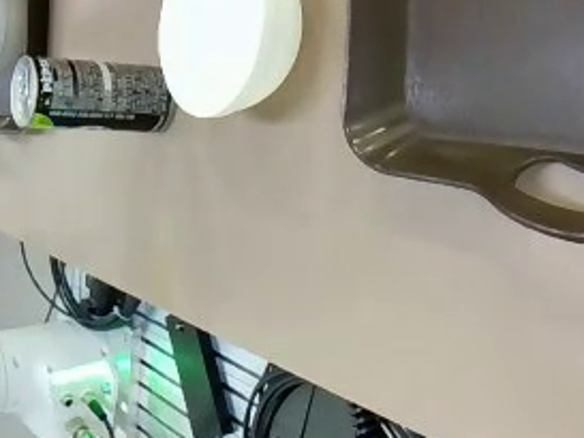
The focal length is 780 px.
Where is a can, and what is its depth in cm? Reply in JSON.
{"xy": [54, 92], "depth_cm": 52.0}
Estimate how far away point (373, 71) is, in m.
0.375
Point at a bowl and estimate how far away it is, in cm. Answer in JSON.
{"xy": [232, 18], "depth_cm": 41.9}
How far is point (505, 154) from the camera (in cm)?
32.4
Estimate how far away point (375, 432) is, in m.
0.593
